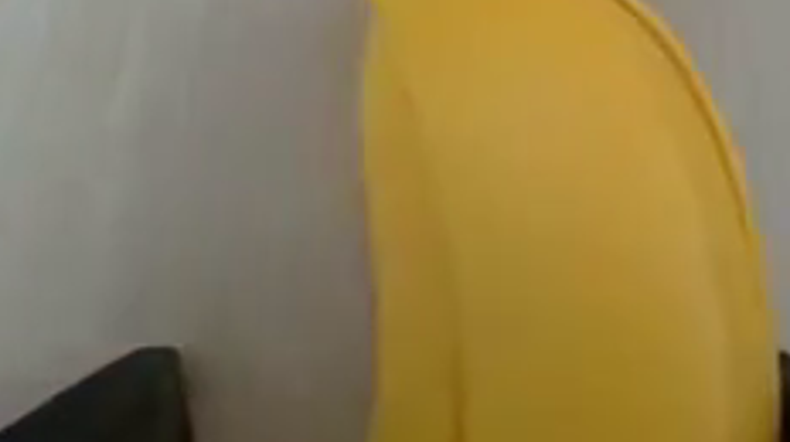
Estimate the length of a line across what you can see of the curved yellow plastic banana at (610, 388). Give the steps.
True size ≈ 3.3 cm
Edges: (376, 357), (777, 411)
Apparent size = sqrt((777 - 376)^2 + (411 - 357)^2) = 405 px
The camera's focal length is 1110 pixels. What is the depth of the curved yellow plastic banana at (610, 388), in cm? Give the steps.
Distance = focal length * true size / apparent size = 1110 * 3.3 / 405 = 9.0 cm
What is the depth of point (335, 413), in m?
0.104
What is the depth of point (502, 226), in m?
0.091
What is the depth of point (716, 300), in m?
0.090
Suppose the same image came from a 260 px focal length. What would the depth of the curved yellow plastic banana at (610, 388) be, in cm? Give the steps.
Distance = focal length * true size / apparent size = 260 * 3.3 / 405 = 2.1 cm
